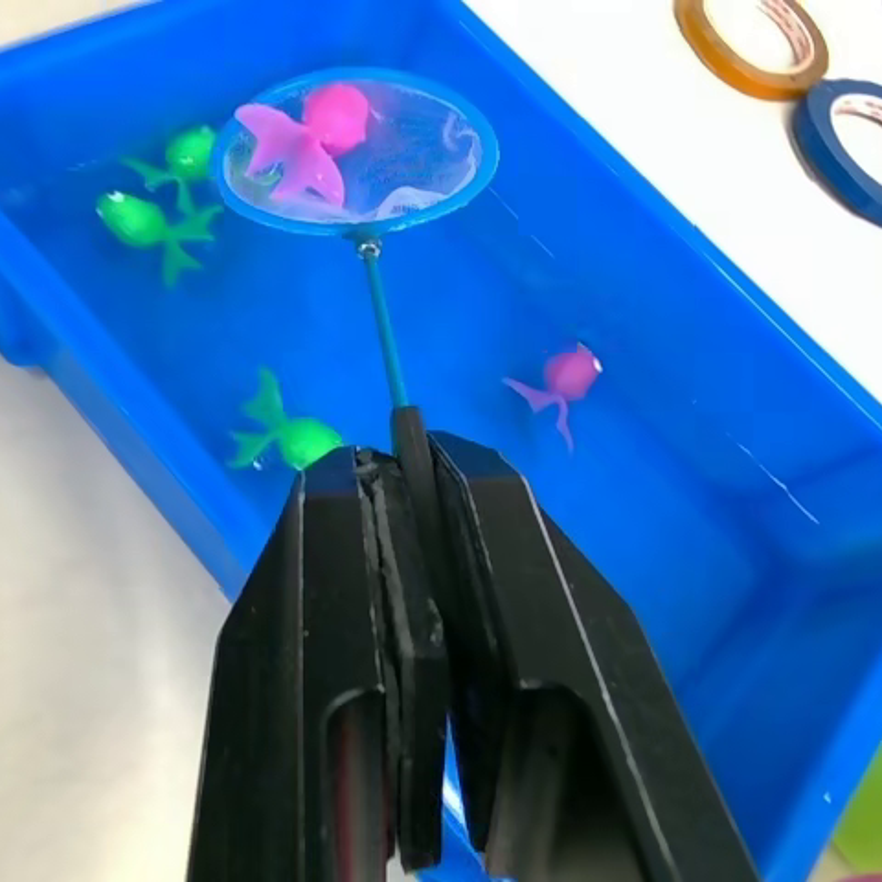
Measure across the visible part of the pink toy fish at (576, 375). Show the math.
Real size ≈ 2.6 cm
Edge pixels: (543, 409), (594, 358)
Apparent size = √((594 - 543)² + (409 - 358)²) = 72 px
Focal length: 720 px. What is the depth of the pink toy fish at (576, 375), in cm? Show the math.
Depth = focal length × real size / apparent size = 720 × 2.6 / 72 = 26.0 cm
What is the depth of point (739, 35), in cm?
45.3
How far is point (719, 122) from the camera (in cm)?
41.0
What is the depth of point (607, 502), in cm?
26.2
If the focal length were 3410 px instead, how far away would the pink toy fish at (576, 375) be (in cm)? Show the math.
Depth = focal length × real size / apparent size = 3410 × 2.6 / 72 = 123.1 cm
